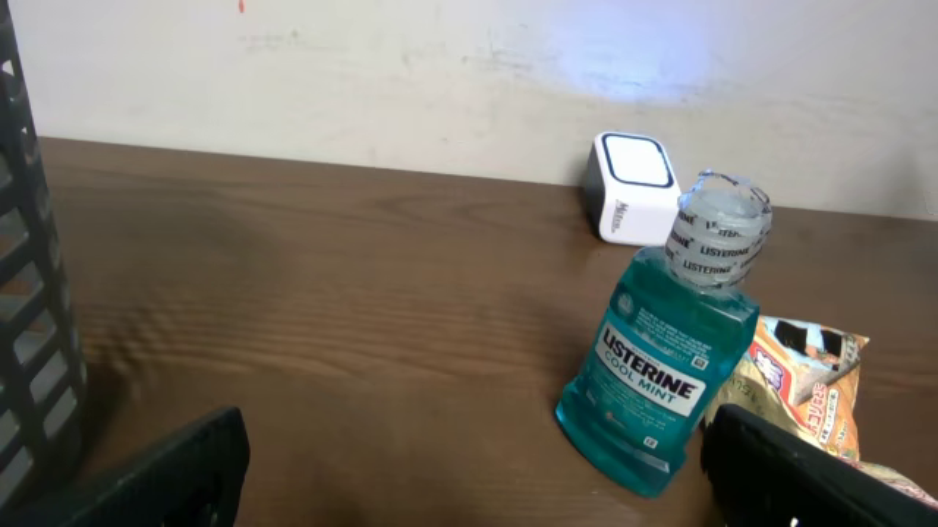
| the Listerine mouthwash bottle at (676, 331) left-right relation to gripper | Right. |
| gripper advance needed to reach the Listerine mouthwash bottle at (676, 331) | 11.2 centimeters. |
